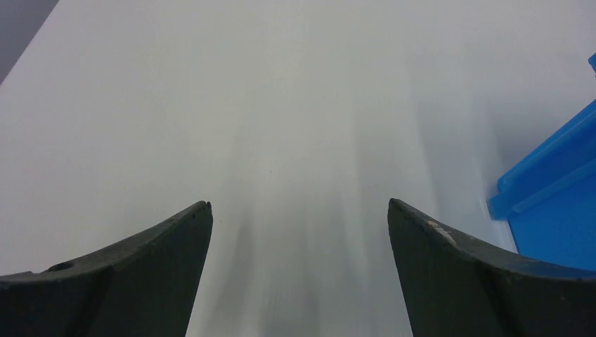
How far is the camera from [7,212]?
205 millimetres

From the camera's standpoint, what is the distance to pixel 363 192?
0.703ft

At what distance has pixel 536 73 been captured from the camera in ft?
0.87

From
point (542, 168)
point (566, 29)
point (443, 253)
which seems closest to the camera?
point (443, 253)

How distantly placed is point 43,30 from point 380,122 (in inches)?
13.02

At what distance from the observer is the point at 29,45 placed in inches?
11.07

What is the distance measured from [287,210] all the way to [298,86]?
111 millimetres

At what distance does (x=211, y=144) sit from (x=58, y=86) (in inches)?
5.92

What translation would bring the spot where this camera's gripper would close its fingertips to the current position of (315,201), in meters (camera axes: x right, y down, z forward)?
(0.011, 0.004, 0.062)

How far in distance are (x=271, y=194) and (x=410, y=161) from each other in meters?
0.10

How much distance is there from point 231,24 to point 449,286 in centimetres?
29.3

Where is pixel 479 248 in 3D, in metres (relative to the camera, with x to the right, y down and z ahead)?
(0.051, 0.023, 0.086)

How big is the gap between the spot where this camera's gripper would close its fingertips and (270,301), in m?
0.07

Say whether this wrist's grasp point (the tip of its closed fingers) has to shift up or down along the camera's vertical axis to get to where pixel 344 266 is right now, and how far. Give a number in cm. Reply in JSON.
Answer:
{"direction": "down", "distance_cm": 4.3}

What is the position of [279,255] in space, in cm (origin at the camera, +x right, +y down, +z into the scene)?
(-1.5, 5.5, 19.5)

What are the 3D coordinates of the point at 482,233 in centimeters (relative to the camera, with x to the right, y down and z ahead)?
(12.4, 4.4, 20.8)

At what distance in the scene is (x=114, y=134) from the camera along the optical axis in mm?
235

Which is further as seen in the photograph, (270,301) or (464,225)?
(464,225)

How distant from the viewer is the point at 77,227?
20.1 centimetres

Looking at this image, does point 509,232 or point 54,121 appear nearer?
point 509,232

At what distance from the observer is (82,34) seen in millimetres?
287

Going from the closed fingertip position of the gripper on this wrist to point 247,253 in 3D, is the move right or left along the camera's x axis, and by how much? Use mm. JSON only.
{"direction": "left", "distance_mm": 34}

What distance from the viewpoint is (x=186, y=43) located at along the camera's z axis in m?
0.28

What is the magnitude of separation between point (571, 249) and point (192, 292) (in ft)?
0.59

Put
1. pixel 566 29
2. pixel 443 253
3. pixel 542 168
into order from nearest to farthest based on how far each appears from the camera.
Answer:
pixel 443 253 < pixel 542 168 < pixel 566 29

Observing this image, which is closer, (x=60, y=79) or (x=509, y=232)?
(x=509, y=232)

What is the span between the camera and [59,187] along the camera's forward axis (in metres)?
0.21
